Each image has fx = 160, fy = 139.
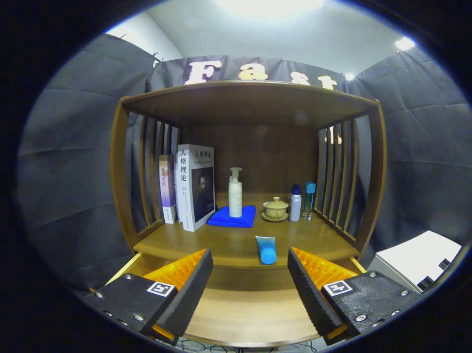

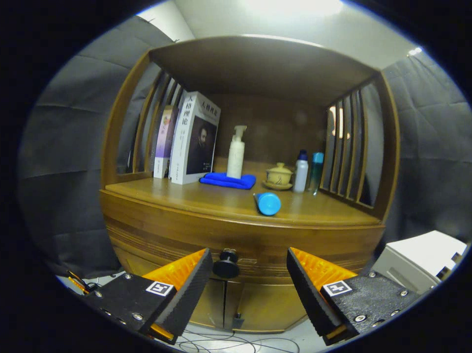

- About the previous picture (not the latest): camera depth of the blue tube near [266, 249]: 29 centimetres.
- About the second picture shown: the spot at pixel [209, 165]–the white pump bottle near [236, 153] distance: 10 centimetres.
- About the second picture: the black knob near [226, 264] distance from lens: 16 centimetres.
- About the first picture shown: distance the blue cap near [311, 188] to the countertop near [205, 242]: 37 centimetres.
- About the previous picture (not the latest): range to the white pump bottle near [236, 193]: 51 centimetres.
